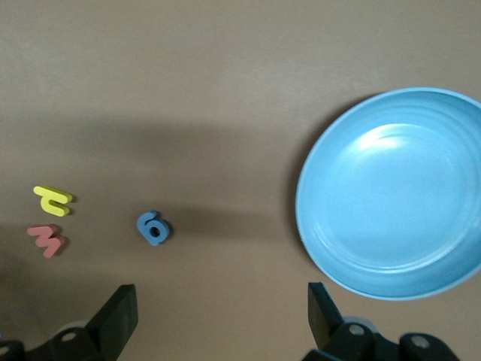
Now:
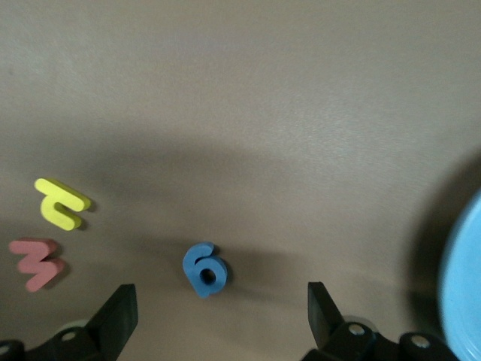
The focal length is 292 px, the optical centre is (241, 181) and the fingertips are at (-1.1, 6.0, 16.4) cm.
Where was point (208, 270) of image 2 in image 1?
[154, 227]
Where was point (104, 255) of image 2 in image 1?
[88, 229]
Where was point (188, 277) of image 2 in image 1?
[142, 233]
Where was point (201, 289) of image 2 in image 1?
[151, 240]
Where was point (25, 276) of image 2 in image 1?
[41, 248]
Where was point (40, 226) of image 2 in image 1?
[43, 216]
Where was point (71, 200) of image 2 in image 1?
[58, 197]
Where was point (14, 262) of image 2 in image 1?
[33, 241]
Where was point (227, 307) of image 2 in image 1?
[172, 249]
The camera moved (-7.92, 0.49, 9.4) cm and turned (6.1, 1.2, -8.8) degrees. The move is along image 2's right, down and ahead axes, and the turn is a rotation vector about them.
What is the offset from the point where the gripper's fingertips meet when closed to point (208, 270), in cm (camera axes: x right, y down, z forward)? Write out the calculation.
Same point in image 1: (154, 227)
Lens distortion: small
Corrected for the turn = (154, 227) rotated by (-6.1, -1.2, 8.8) degrees = (137, 245)
Parallax in x = 137 - 208 = -71 px
Pixels from centre = 137 - 241 = -104 px
Depth = (focal length × move right - pixels from centre × move ahead) / parallax = (292 × (-7.92) - (-104) × 9.4) / (-71) = (-2312.64 - (-977.6)) / (-71) = -1335.04 / (-71) = 18.8 cm
Right of the camera = (x - centre x) × depth / focal length = (208 - 241) × 18.8 / 292 = -2.1 cm
Down from the camera = (y - centre y) × depth / focal length = (270 - 181) × 18.8 / 292 = 5.7 cm
From the fingertips = (right, down, depth) - fingertips = (-2.1, 5.7, 18.8) - (-1.1, 6.0, 16.4) = (-1.0, -0.3, 2.4) cm
Would closing now pinch that exact spot? no
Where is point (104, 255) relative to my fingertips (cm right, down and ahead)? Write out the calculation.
Same point in image 1: (88, 229)
Lens distortion: small
Corrected for the turn = (88, 229) rotated by (-6.1, -1.2, 8.8) degrees = (69, 237)
Parallax in x = 69 - 104 = -35 px
Pixels from centre = 69 - 241 = -172 px
Depth = (focal length × move right - pixels from centre × move ahead) / parallax = (292 × (-7.92) - (-172) × 9.4) / (-35) = (-2312.64 - (-1616.8)) / (-35) = -695.84 / (-35) = 19.9 cm
Right of the camera ≈ -9.5 cm
Down from the camera ≈ 5.1 cm
From the fingertips = (right, down, depth) - fingertips = (-9.5, 5.1, 19.9) - (-1.1, 6.0, 16.4) = (-8.4, -0.9, 3.5) cm
Would closing now pinch that exact spot? no
